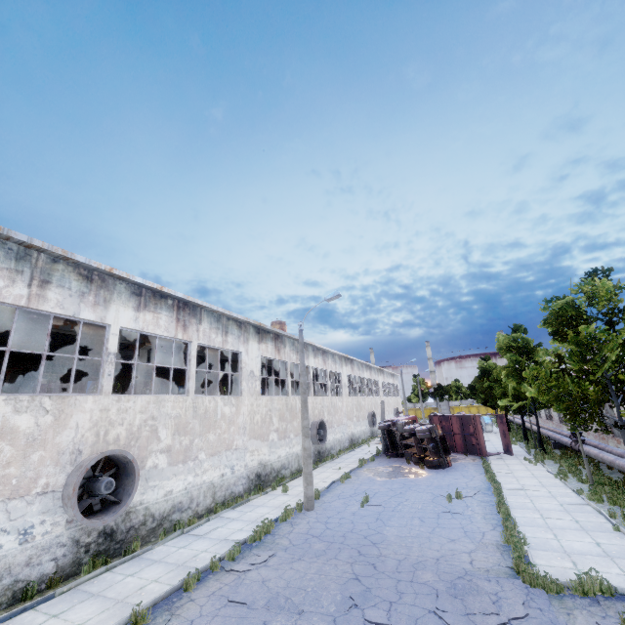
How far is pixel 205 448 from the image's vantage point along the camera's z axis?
15.2m

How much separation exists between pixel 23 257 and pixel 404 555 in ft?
49.4

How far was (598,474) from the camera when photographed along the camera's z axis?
51.7 ft

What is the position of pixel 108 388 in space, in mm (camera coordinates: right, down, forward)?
(-7483, 2781, 11484)

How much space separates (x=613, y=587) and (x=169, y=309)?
55.5 feet

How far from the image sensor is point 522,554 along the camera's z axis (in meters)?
9.05

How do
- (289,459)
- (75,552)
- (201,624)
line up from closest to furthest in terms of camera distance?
1. (201,624)
2. (75,552)
3. (289,459)

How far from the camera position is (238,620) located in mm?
7117

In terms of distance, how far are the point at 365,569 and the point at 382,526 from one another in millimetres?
3343

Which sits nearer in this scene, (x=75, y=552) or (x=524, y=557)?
(x=524, y=557)

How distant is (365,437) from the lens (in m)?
39.1

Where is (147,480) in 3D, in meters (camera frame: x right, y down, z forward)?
(-6.44, 6.60, 12.23)

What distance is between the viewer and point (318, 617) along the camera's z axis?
7.05 meters

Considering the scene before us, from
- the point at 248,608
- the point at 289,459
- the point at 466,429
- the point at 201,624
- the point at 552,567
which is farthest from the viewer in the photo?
the point at 466,429

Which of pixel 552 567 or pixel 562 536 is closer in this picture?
pixel 552 567

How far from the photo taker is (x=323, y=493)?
17.0 m

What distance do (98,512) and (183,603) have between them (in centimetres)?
489

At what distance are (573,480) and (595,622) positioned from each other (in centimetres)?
1315

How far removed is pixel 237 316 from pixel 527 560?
1589cm

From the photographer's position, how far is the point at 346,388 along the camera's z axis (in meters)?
35.5

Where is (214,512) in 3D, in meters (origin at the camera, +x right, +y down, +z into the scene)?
(-4.55, 9.26, 14.48)

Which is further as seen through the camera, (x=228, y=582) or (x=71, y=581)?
(x=71, y=581)

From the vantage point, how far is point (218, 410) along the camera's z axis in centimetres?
1641
